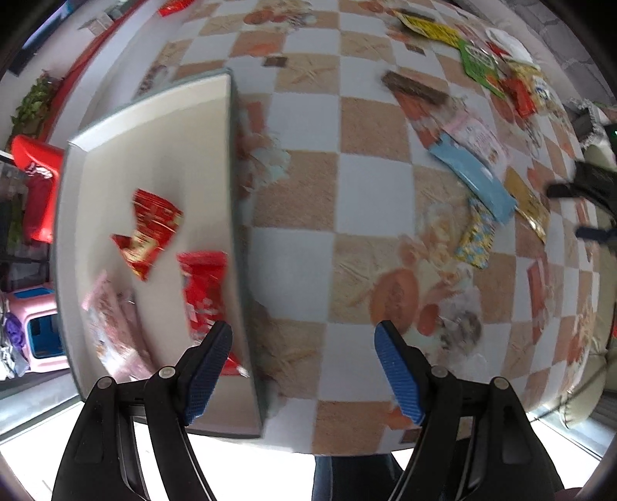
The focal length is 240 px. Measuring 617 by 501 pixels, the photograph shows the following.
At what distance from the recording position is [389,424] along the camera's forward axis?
0.541ft

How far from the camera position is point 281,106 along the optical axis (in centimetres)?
18.1

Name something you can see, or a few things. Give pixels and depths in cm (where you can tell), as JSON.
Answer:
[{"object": "blue pack", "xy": [474, 177], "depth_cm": 16.0}, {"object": "pink pack", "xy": [112, 324], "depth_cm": 13.6}, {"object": "pink stool", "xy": [35, 308]}, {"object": "red chair", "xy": [35, 189]}, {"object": "yellow pack", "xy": [528, 204]}, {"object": "white tray", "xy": [154, 127], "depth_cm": 17.4}]

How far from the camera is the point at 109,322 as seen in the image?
13.5 cm

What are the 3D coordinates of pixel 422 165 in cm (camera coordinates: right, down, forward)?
(10.3, -8.5, 17.5)

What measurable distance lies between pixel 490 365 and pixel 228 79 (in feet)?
1.17

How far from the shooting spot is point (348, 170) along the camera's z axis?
17.7 cm

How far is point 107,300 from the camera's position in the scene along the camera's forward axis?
142mm

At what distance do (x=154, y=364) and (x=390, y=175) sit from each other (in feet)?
0.84

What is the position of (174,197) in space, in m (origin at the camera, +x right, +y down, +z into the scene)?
(-0.107, -0.054, 0.170)

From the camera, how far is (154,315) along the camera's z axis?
16.5 cm

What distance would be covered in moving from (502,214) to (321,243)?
0.17 meters

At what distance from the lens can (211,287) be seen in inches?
5.96

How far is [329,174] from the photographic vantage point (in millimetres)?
177

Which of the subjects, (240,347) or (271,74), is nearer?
(240,347)

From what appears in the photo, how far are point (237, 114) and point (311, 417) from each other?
26.8 cm

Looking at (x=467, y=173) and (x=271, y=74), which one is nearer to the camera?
(x=467, y=173)
